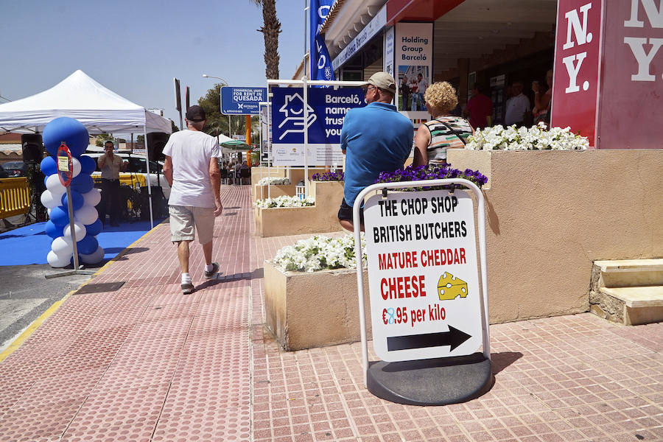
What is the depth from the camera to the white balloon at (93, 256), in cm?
734.8
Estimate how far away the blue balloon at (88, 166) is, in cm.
753.5
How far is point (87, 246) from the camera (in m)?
7.27
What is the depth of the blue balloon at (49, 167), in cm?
725.0
